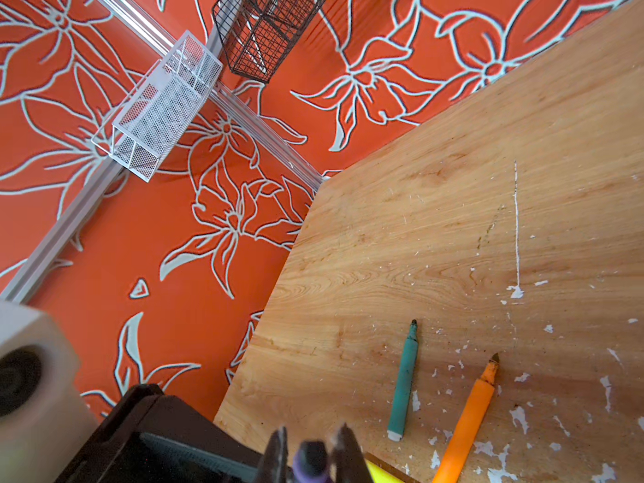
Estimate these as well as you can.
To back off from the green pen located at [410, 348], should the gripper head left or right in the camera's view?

left

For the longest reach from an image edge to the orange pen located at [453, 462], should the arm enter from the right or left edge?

left

